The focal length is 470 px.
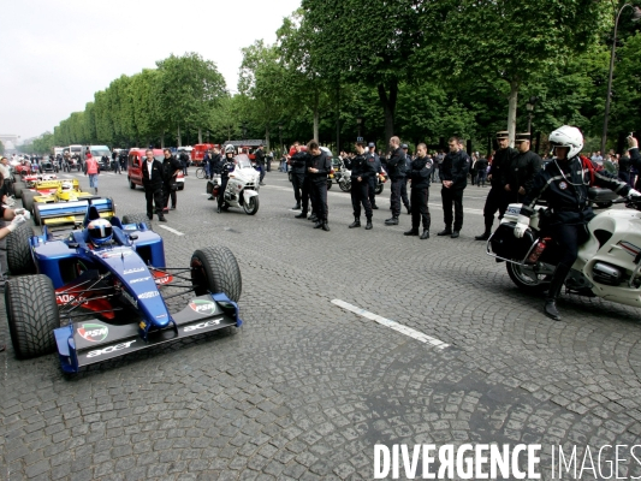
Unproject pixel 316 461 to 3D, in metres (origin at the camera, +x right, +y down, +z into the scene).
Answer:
(-0.02, 1.28, 2.73)

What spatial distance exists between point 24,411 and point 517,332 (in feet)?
13.7

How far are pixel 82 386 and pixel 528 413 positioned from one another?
3.29m

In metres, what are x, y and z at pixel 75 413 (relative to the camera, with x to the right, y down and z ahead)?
(-1.72, 1.21, 3.32)

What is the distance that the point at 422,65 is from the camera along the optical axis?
24.3 meters

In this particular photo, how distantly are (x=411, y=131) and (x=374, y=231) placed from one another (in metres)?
30.4

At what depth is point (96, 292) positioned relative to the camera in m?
5.25

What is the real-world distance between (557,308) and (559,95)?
30.7 meters

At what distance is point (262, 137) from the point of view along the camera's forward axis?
7392cm

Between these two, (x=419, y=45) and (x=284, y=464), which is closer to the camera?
(x=284, y=464)

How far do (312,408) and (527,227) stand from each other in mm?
3378

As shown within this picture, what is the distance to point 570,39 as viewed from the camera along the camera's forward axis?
2047cm

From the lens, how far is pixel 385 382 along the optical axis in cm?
358

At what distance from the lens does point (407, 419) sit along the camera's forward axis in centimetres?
311

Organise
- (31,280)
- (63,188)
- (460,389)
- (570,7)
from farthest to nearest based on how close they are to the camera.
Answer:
(570,7)
(63,188)
(31,280)
(460,389)

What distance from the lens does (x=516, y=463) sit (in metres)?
2.70

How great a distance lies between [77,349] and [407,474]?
8.35ft

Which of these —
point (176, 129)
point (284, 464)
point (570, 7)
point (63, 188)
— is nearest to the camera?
point (284, 464)

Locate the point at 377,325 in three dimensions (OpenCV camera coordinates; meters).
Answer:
(0.57, 0.86, 4.76)

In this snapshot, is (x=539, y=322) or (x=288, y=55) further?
(x=288, y=55)

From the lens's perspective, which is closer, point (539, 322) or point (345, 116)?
point (539, 322)

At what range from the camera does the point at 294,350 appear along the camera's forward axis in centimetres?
420

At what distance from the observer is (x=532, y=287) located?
5.72 m
